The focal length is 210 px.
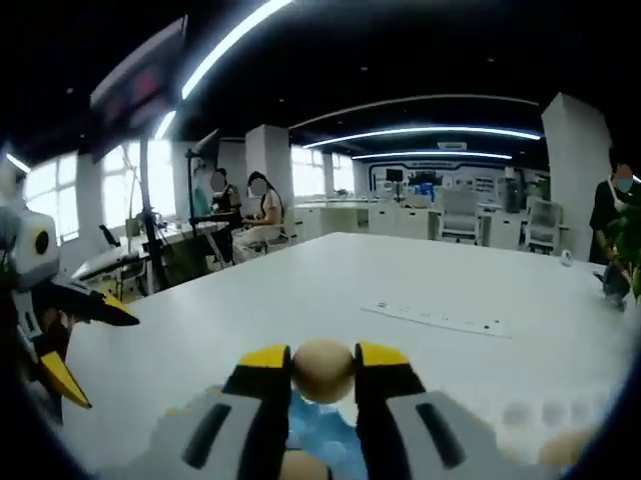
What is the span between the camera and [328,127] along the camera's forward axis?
447.1 cm

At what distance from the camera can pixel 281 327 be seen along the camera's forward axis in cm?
32.5

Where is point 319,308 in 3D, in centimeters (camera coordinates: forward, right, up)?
(38.0, -0.6, -11.4)

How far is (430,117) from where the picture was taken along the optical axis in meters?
3.399

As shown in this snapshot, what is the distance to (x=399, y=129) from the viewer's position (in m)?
4.087

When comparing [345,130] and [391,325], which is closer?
[391,325]

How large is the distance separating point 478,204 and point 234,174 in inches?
192.96

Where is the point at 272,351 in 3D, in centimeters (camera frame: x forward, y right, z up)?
(9.1, -2.4, -5.0)

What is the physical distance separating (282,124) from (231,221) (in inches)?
118.47

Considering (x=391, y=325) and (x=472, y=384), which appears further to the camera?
(x=391, y=325)

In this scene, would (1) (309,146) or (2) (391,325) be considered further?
(1) (309,146)

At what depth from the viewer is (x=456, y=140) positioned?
456.3 centimetres

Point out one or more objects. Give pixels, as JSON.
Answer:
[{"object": "egg tray", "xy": [318, 430]}]

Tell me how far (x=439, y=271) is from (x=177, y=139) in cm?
515.4

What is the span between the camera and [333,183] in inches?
230.29

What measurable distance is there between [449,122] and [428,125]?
1.704ft

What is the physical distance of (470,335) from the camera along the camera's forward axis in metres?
0.245

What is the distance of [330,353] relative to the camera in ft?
0.323
